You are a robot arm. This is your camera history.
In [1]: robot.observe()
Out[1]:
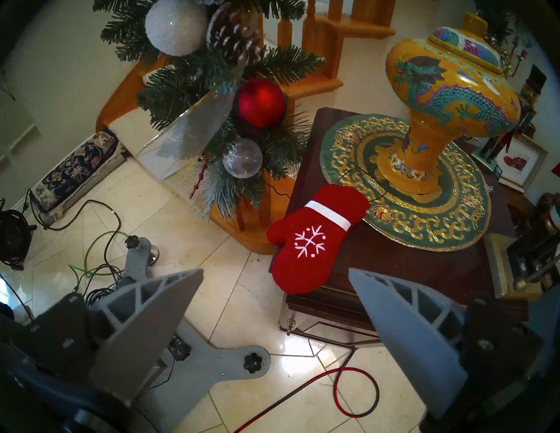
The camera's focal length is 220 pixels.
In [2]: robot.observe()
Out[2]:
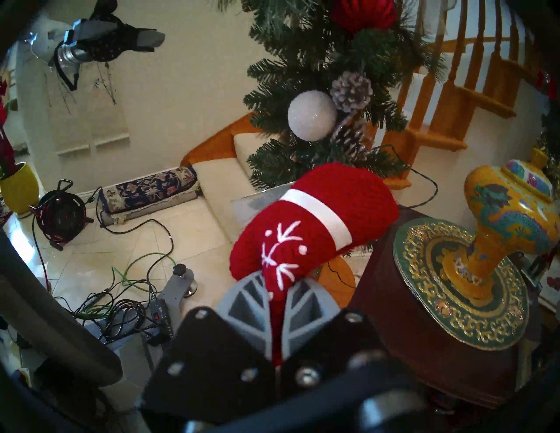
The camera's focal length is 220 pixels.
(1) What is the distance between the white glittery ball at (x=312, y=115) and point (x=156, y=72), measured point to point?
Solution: 1.440 meters.
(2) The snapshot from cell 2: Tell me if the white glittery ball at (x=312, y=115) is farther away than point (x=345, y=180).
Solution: Yes.
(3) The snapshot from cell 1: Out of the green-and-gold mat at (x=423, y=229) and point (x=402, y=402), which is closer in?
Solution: The green-and-gold mat at (x=423, y=229).
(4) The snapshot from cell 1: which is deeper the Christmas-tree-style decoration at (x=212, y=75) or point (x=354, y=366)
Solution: Point (x=354, y=366).
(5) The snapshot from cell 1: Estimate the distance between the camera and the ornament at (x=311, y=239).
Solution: 0.204 meters.
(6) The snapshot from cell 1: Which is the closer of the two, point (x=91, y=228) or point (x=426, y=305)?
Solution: Point (x=426, y=305).
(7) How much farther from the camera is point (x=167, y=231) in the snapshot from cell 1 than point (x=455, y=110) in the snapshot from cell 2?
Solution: 0.350 meters.
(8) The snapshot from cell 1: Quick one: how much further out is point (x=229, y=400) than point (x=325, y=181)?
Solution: 0.369 meters.
